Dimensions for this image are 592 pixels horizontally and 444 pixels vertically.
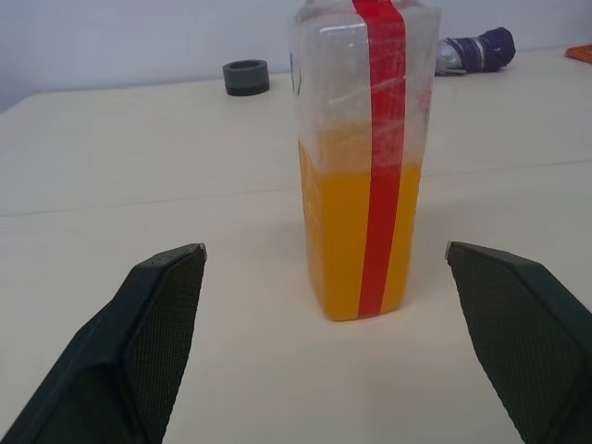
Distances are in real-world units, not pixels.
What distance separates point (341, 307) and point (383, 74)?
11.0 cm

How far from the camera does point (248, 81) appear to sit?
520mm

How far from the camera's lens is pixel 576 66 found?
0.523 meters

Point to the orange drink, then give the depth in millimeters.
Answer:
(347, 236), 158 millimeters

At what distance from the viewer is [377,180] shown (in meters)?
0.144

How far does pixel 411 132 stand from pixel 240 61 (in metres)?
0.489

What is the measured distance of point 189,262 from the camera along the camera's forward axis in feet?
0.298

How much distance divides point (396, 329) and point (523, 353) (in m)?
0.115

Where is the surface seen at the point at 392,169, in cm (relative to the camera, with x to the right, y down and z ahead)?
(3.7, -2.0, 14.2)

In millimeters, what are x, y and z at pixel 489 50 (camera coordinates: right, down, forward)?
(267, -239, 504)

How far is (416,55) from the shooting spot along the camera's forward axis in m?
0.121

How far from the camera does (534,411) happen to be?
0.068 metres

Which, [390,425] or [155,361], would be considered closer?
[155,361]

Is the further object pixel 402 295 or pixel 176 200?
pixel 176 200

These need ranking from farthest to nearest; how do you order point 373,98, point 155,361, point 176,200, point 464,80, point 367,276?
point 464,80 > point 176,200 > point 367,276 > point 373,98 > point 155,361

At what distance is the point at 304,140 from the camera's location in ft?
0.490

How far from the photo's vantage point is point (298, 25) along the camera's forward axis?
0.128 metres

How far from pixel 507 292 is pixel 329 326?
0.397ft
